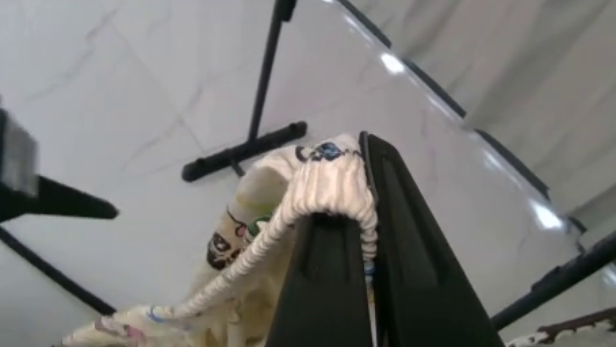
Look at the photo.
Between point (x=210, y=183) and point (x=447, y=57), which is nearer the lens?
point (x=210, y=183)
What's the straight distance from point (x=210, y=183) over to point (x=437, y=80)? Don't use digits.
ninety-five centimetres
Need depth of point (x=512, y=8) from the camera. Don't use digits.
one hundred thirty-three centimetres
